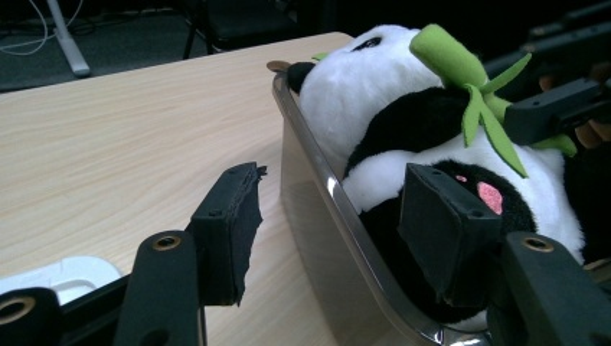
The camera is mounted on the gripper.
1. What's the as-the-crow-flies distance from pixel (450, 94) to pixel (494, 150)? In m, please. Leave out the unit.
0.041
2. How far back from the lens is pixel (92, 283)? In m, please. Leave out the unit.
0.229
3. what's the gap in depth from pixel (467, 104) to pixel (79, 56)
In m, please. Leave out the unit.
1.399
